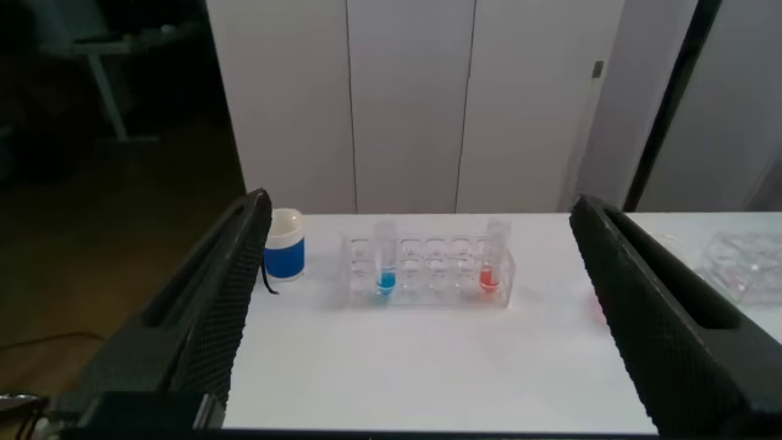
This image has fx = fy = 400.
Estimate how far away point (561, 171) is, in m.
1.231
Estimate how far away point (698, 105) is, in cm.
150.5
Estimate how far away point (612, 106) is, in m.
1.272
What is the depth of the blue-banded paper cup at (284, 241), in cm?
59.4
